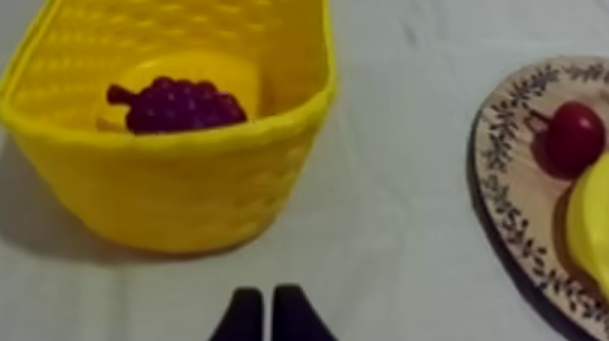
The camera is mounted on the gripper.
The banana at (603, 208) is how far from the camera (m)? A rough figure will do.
About 0.35 m.
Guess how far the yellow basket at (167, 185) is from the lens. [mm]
About 291 mm.
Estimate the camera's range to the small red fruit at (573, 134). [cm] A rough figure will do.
About 39 cm.
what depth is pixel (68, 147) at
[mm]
About 268 mm.
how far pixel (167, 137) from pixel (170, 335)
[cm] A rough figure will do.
About 12 cm.
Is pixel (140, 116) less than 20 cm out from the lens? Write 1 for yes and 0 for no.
0
